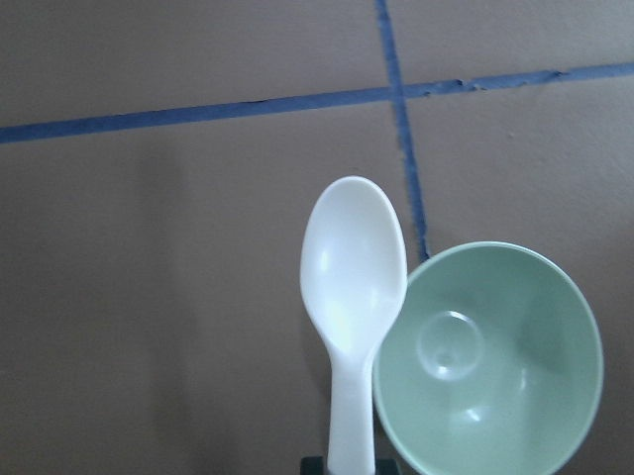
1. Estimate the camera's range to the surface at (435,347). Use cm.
29.3 cm
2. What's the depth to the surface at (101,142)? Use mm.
279 mm
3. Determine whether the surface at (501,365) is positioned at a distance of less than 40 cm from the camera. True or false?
true
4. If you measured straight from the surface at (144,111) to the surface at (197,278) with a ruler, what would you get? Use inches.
4.3 in
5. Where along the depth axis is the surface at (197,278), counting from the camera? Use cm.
27.9 cm
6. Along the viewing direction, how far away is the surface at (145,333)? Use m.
0.271 m
